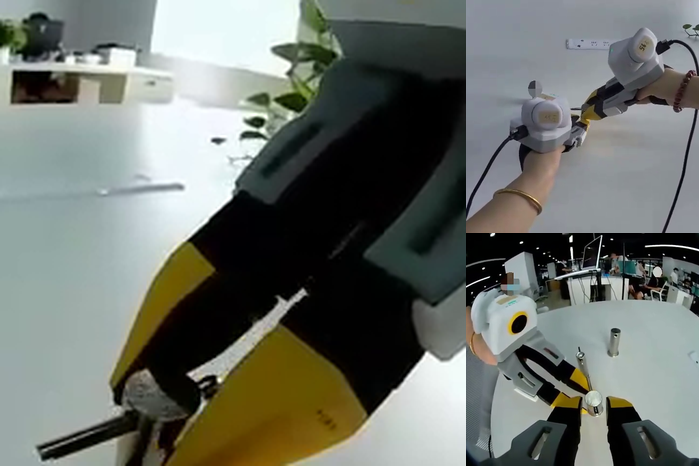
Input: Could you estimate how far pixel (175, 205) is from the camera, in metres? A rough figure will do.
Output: 0.4 meters
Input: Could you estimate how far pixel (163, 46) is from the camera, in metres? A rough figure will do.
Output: 4.0 meters
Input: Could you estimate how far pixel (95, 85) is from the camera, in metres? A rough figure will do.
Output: 3.2 meters
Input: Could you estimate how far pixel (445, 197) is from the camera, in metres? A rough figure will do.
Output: 0.1 meters
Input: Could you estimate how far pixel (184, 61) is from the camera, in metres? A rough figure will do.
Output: 3.8 meters
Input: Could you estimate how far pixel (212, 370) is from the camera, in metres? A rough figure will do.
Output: 0.2 meters
